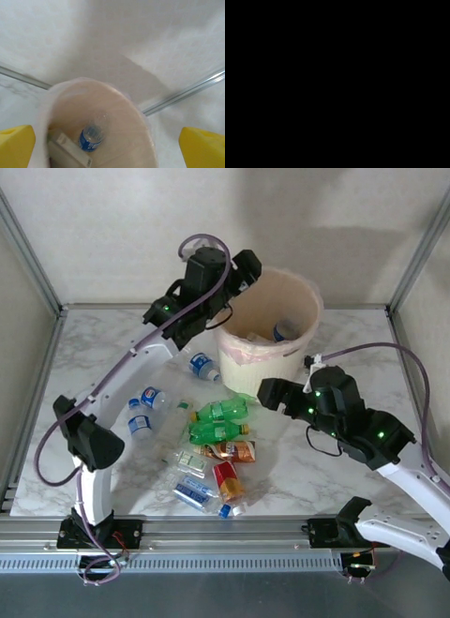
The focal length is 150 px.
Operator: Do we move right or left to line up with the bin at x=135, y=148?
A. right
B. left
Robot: A
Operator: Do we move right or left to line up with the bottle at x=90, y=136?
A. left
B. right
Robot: A
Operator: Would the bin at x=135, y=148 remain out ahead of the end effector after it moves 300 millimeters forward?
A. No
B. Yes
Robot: A
